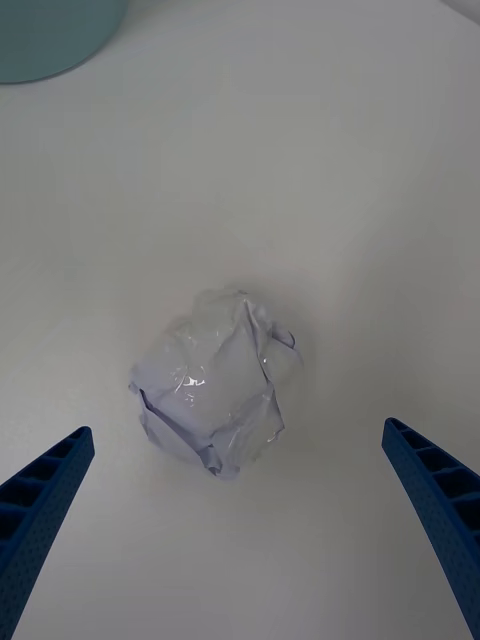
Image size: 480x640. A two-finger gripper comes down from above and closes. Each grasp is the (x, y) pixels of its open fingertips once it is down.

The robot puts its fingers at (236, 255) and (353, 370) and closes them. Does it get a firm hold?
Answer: No

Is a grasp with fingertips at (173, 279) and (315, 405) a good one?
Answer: Yes

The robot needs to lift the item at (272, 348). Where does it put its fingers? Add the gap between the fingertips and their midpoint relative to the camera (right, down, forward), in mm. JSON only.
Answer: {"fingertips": [[202, 484], [236, 289]], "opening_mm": 90, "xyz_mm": [-7, 28, 181]}

